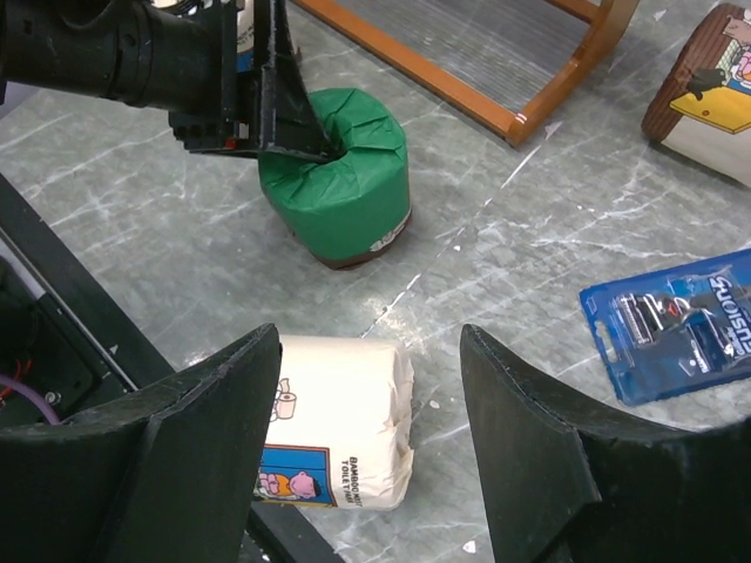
Q: The blue packet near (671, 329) is the target. Which way does the white roll near (337, 450) have to move in the image to reach it, right or left?
A. left
B. right
A: B
Q: How should the gripper move laterally to back off from the green roll near (345, 208): to the right or to the left?
A. left
B. right
A: B
Q: On the screen, which way vertically is the white roll near (337, 450) from the green roll near (345, 208)? Up or down?
A. down
B. up
A: A
Q: Relative to the photo, should the green roll near (345, 208) be pushed down or up so it arrives at the blue packet?
A. up
B. down
A: B
Q: Would the gripper's fingertips pass the blue packet on a forward move of 7 cm?
A. Yes
B. No
A: B
